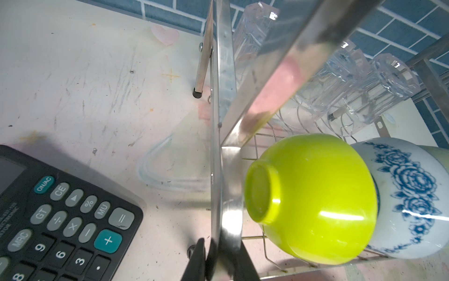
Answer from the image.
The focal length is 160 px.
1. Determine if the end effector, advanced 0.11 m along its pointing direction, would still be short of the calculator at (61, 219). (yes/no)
no
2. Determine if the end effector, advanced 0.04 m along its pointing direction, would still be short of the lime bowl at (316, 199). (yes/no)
no
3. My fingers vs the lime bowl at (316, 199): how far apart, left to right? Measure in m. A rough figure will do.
0.07 m to the right
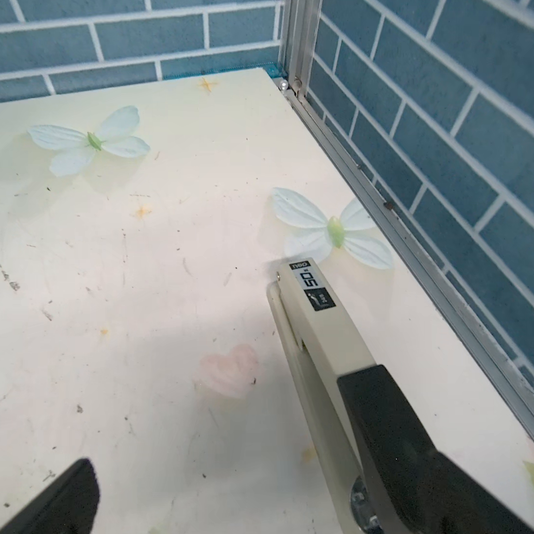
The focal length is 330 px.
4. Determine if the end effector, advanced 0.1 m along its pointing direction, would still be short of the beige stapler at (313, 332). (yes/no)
no
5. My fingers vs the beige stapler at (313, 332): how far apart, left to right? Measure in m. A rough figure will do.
0.03 m to the right
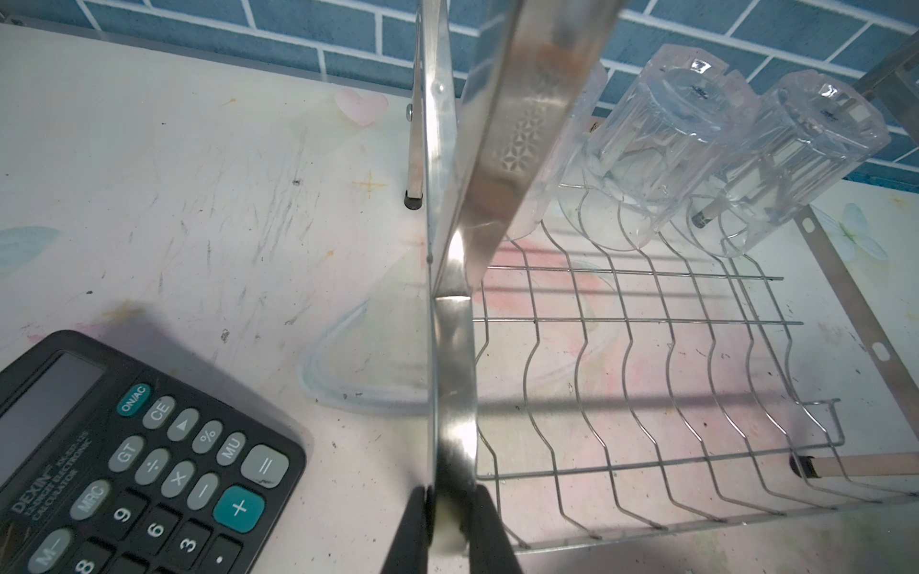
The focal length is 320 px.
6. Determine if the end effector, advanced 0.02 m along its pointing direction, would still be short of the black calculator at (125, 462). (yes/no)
yes
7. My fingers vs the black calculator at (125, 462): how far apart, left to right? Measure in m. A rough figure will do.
0.17 m to the left
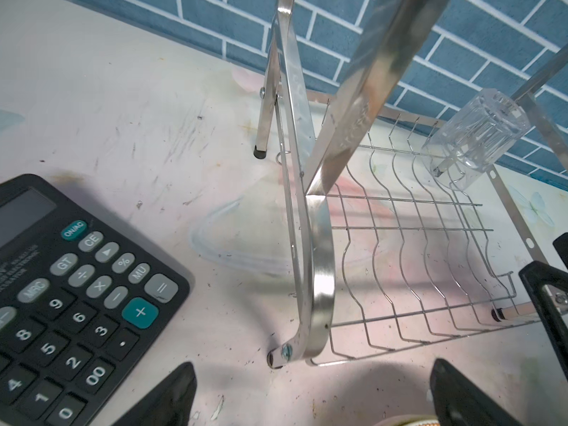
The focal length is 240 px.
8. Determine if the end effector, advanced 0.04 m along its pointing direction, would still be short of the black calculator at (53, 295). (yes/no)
yes
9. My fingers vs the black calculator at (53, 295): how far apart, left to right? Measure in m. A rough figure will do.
0.18 m to the left
